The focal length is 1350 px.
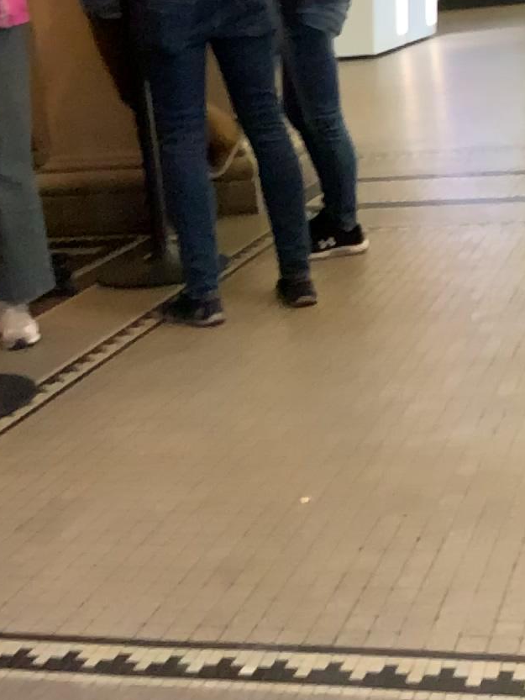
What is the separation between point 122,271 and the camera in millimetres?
4444

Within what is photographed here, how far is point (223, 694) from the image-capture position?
188 centimetres

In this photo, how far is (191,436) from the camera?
2.91 metres

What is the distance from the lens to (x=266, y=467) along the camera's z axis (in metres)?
2.68

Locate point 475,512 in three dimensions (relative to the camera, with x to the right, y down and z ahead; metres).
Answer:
(0.37, 0.28, 2.34)

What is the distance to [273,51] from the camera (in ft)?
12.6

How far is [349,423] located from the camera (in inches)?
113

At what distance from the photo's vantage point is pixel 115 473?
9.02 ft

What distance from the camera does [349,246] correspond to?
4450 mm

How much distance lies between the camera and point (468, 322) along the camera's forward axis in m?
3.46
